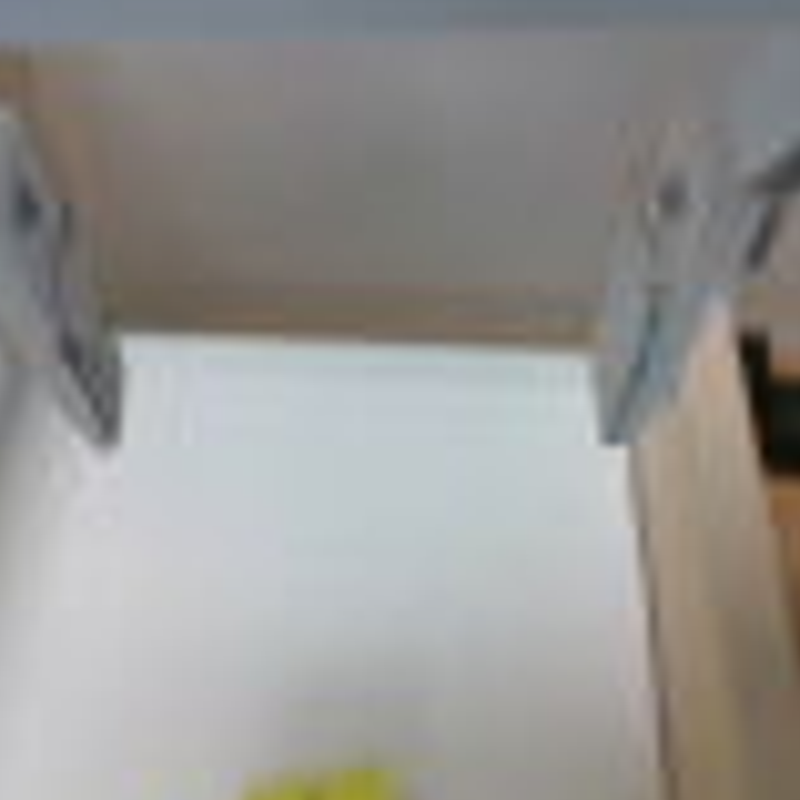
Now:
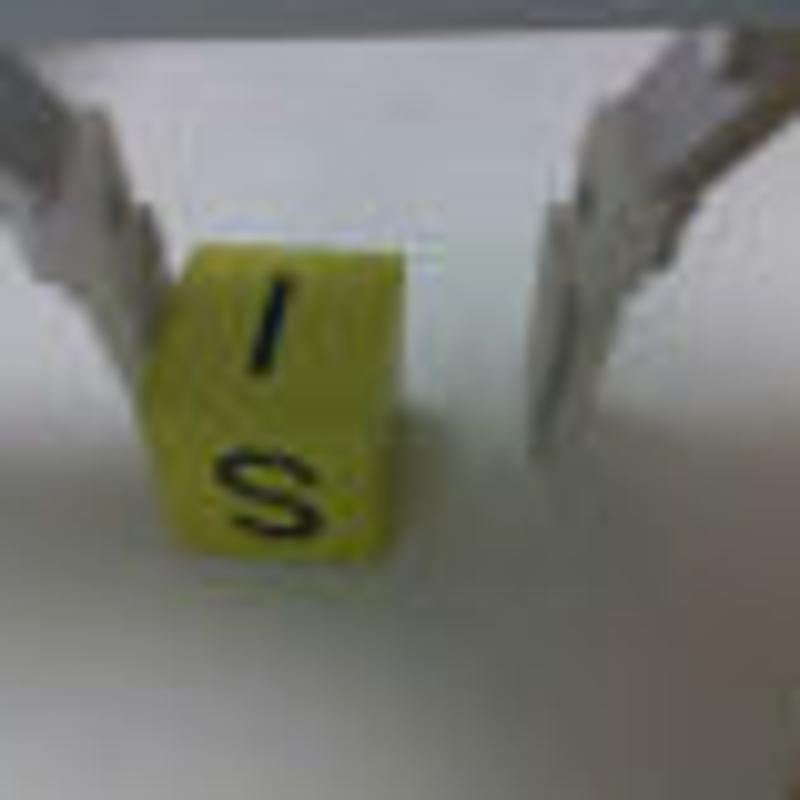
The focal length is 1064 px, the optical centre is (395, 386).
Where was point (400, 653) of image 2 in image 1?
out of view
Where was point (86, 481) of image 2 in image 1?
out of view
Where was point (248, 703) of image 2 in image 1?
out of view
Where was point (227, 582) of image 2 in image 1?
out of view
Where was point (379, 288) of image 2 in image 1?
out of view
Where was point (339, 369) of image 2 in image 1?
out of view
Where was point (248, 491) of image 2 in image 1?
out of view
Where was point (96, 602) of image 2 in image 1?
out of view
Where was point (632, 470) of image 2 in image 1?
out of view
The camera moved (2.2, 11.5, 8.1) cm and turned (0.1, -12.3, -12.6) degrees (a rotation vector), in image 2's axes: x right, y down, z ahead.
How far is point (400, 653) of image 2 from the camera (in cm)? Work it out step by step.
In image 1: out of view, so can't triangulate
Depth ≈ 15.6 cm
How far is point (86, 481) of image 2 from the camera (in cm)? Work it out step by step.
In image 1: out of view, so can't triangulate
Depth ≈ 17.7 cm
